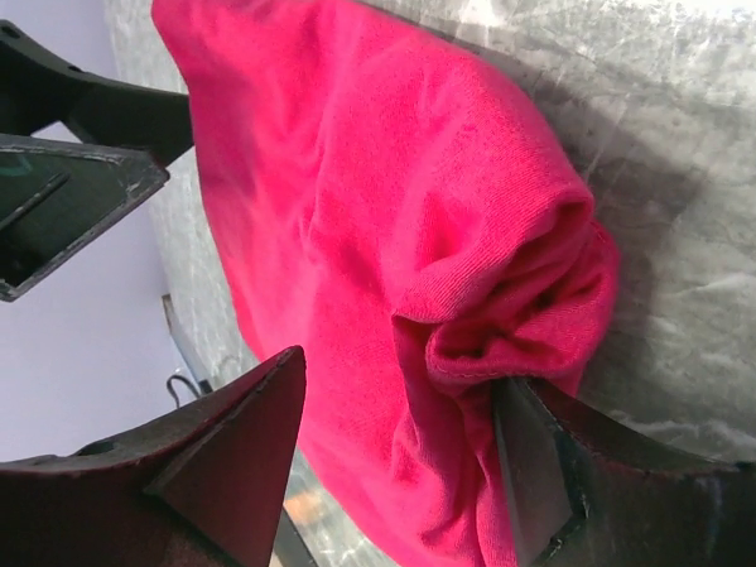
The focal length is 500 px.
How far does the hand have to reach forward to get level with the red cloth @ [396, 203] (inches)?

around 1.2 inches

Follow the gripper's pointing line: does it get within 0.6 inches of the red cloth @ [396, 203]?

no

